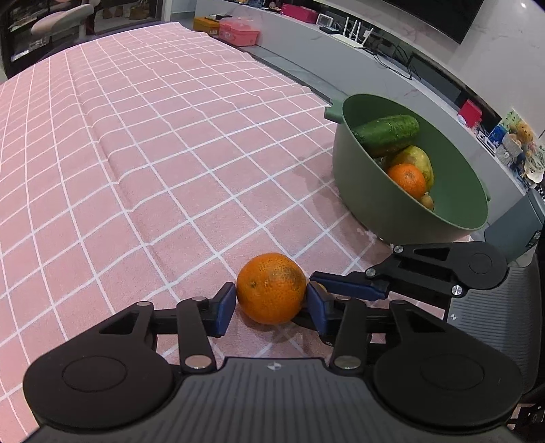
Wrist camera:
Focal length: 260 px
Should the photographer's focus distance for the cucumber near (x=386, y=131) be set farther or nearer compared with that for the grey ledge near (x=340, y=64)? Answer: Nearer.
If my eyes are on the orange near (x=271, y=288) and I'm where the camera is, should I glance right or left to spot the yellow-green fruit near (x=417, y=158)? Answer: Right.
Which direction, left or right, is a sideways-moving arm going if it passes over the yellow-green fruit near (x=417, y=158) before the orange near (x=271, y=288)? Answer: Left.
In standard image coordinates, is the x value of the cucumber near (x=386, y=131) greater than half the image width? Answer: Yes.
